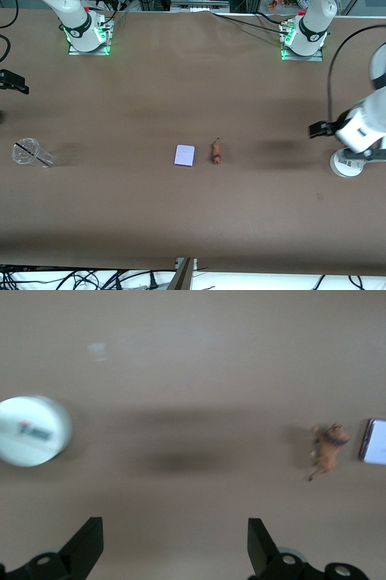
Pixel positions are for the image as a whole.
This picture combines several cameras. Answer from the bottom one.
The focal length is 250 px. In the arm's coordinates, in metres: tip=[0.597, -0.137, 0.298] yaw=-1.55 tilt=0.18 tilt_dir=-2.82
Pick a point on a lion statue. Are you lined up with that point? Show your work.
Lion statue: at (329, 450)
Where the gripper would land: (176, 421)
Gap right in the picture ≈ 0.275 m
Gap up in the picture ≈ -0.055 m
Picture right, in the arm's axes = (cos(yaw), sin(yaw)) = (cos(-1.55), sin(-1.55)) = (0.021, -1.000)
Picture up, in the arm's axes = (-sin(yaw), cos(yaw)) = (1.000, 0.021)
Move = gap right × picture right + gap up × picture up = 0.275 × (0.021, -1.000) + (-0.055) × (1.000, 0.021) = (-0.049, -0.276) m
New position = tip + move = (0.597, -0.137) + (-0.049, -0.276) = (0.548, -0.413) m
Length of the move = √((-0.049)² + (-0.276)²) = 0.280 m
Lined up (within 0.02 m)? 0.280 ≥ 0.02, so no
